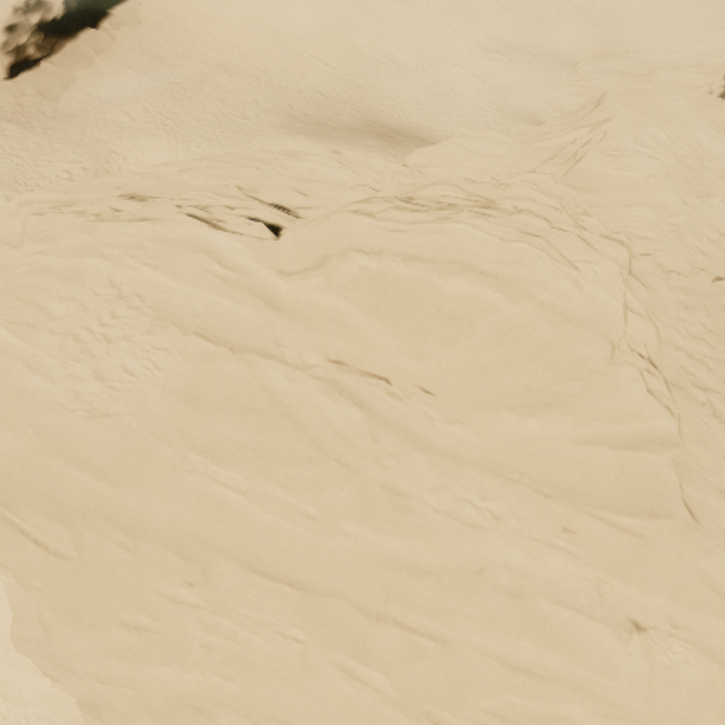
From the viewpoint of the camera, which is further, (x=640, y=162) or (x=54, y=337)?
(x=640, y=162)

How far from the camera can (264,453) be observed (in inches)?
547

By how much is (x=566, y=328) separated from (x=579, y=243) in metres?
2.19

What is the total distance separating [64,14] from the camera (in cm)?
2880

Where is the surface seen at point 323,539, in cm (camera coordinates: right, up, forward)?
(-81, -410, 1367)

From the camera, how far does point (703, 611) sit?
1071 cm

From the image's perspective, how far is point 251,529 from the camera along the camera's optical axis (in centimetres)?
1402

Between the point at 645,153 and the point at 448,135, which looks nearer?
the point at 645,153

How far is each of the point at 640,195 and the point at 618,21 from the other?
35.2 metres

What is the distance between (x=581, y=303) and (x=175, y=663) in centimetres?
1326

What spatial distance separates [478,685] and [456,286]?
8406 millimetres

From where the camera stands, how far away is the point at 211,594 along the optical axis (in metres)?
14.7

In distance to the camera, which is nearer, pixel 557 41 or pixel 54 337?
pixel 54 337

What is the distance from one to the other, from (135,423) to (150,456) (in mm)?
891

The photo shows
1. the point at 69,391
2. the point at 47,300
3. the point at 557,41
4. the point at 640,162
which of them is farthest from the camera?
the point at 557,41

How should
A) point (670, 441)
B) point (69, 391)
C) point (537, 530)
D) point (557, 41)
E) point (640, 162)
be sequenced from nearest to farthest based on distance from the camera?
point (670, 441) → point (537, 530) → point (69, 391) → point (640, 162) → point (557, 41)

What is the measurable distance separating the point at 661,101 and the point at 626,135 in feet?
27.2

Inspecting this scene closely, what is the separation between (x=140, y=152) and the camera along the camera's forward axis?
27598 millimetres

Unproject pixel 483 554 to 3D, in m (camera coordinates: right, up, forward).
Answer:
(2.66, -4.03, 11.88)

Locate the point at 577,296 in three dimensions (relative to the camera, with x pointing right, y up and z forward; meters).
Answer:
(4.46, 1.36, 10.55)

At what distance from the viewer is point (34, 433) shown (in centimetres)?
1376

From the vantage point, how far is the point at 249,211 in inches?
649

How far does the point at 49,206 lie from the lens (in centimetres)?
2153
